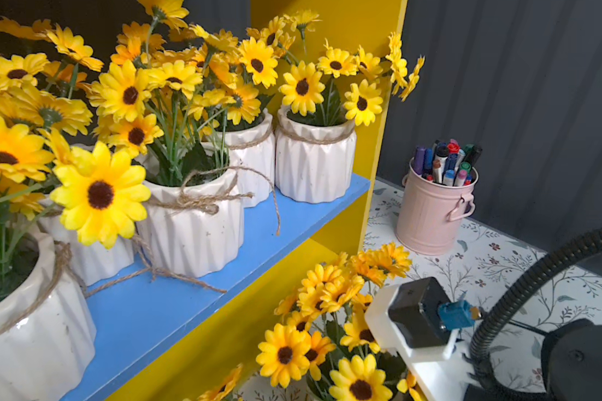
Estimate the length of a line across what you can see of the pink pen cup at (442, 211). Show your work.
Physical size ≈ 9.8 cm
Opposite edges: (401, 207), (471, 214)
Size in the image = sqrt((471 - 401)^2 + (214 - 207)^2) = 70 px
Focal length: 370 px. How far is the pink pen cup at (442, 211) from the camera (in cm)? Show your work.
Depth = focal length * physical size / size in the image = 370 * 9.8 / 70 = 51.8 cm
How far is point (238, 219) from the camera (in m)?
0.314
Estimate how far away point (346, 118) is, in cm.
36.9
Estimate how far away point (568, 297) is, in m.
0.503
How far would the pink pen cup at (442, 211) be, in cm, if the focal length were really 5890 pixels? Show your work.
Depth = focal length * physical size / size in the image = 5890 * 9.8 / 70 = 824.6 cm
